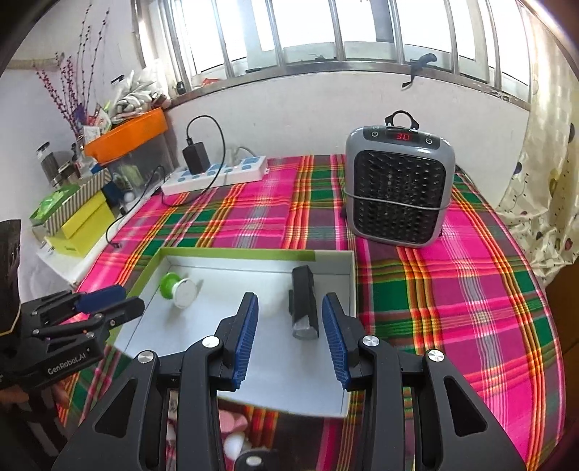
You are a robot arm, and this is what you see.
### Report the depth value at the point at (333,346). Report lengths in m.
About 0.087 metres from the camera.

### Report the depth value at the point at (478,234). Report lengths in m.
About 0.229 metres from the camera.

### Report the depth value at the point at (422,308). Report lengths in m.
About 0.180 metres from the camera.

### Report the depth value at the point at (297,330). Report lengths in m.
About 0.168 metres from the camera.

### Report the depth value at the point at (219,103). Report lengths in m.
About 0.479 metres from the camera.

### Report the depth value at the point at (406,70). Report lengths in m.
About 0.320 metres from the camera.

